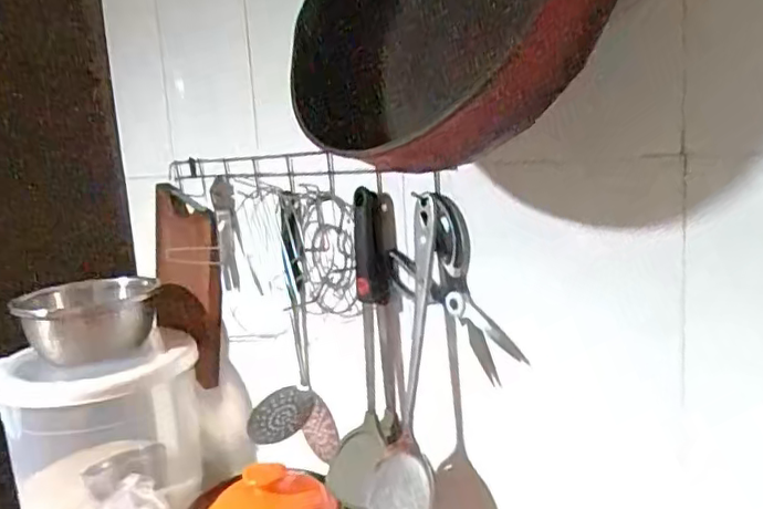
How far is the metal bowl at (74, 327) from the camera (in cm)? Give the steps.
Opposite edges: (8, 309), (159, 284)
Actual span: about 26.1 cm
Span in the image = sqrt((159 - 8)^2 + (309 - 284)^2) = 153 px
Focal length: about 670 px
Distance from the camera = focal length * actual span / span in the image = 670 * 26.1 / 153 = 114.3 cm
